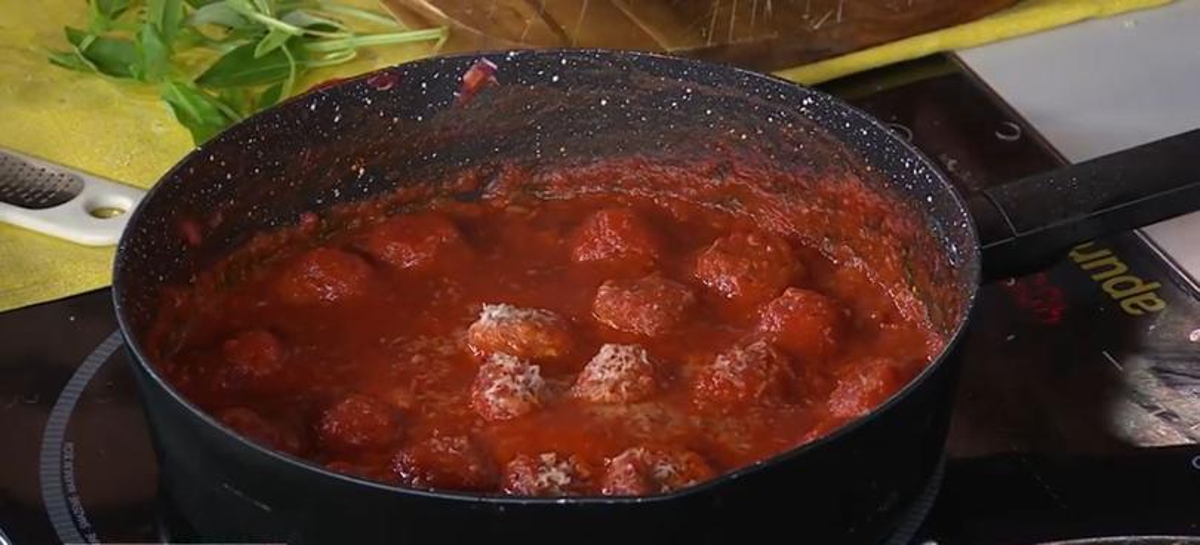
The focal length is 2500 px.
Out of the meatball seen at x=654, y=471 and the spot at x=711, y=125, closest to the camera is the meatball seen at x=654, y=471.
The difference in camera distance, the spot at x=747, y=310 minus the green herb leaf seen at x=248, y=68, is -19.2 centimetres.
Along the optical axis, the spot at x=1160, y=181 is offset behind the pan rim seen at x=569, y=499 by 17.3 centimetres.
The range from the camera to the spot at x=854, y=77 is 118.3 centimetres.
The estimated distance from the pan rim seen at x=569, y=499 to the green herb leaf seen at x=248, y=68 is 43.9 centimetres.
